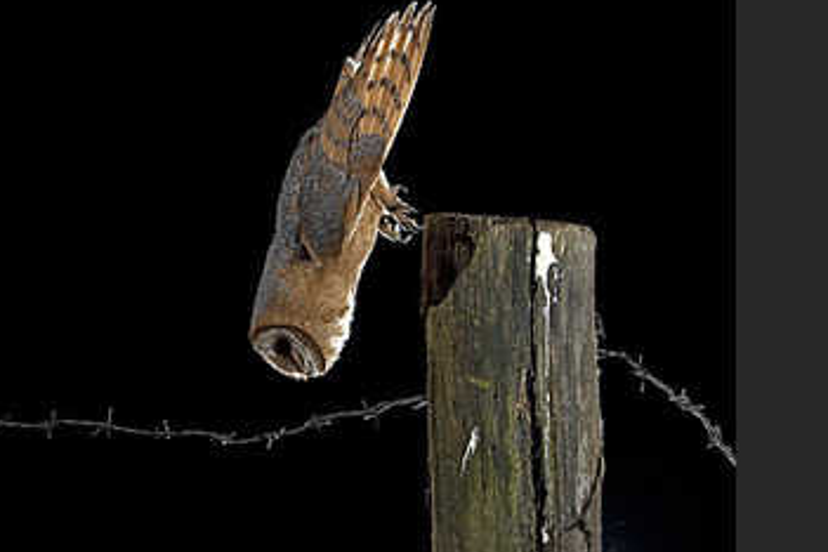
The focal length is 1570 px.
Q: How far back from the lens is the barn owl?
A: Around 1.46 m.
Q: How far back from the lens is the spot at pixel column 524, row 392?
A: Around 1.35 m.
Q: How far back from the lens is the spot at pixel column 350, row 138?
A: Around 1.45 m.
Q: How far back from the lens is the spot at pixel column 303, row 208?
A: Around 1.49 m.
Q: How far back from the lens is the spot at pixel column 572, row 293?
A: Around 1.37 m.
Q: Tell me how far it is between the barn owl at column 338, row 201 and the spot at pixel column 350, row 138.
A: Around 0.06 m.
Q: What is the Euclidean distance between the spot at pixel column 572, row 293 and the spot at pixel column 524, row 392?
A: Around 0.10 m.
